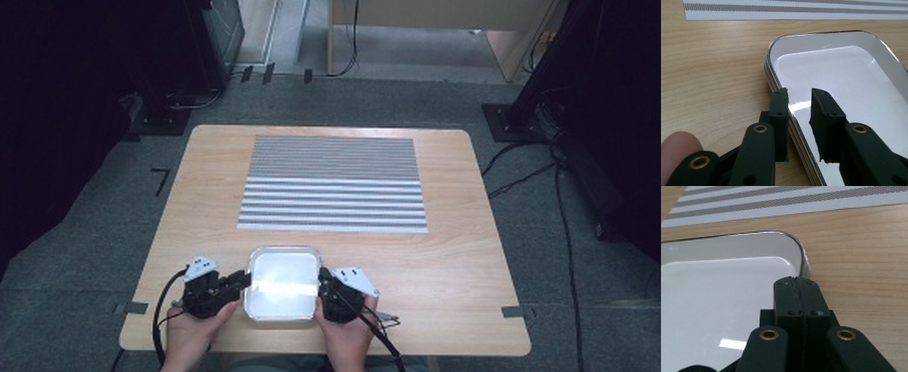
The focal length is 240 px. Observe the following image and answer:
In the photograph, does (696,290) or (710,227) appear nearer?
(696,290)

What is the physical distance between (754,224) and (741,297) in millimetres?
84

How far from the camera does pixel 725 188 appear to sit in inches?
11.14

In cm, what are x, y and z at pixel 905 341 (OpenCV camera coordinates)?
(6.3, 3.2, 12.4)

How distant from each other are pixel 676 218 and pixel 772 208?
12.6cm

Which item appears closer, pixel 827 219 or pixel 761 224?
pixel 827 219

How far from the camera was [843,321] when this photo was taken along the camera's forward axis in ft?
0.460

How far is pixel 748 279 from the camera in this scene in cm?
17.5

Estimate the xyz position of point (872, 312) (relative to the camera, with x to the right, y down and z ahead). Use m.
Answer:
(0.051, 0.020, 0.139)

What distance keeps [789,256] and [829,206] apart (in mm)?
72

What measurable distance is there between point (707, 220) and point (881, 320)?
0.201 metres

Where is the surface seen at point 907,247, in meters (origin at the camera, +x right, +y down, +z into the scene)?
(0.081, -0.021, 0.159)

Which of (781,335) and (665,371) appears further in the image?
(665,371)

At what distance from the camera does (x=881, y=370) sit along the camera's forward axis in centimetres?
5.5

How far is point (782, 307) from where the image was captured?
79 millimetres

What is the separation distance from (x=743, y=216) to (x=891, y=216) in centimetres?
13.4

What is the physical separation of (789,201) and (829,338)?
184 millimetres

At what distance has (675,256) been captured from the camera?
0.657 feet

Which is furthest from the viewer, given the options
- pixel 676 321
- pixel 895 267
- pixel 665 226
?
pixel 665 226

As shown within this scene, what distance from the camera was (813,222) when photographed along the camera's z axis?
0.658ft

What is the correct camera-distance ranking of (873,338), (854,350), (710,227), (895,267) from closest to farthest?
(854,350)
(873,338)
(895,267)
(710,227)

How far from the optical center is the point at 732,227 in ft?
0.755

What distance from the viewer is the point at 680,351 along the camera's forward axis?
155 mm
